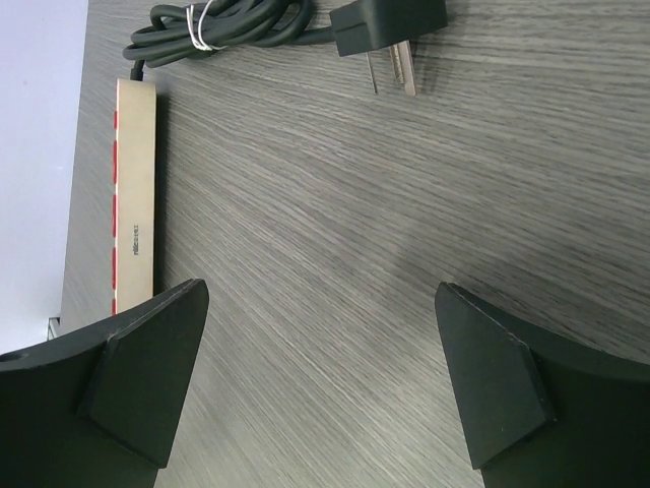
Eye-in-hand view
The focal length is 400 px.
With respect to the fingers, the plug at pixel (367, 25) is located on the right.
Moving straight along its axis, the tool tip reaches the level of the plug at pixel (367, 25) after 0.061 meters.
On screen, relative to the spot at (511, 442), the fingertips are higher.
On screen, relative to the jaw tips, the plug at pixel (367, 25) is higher.
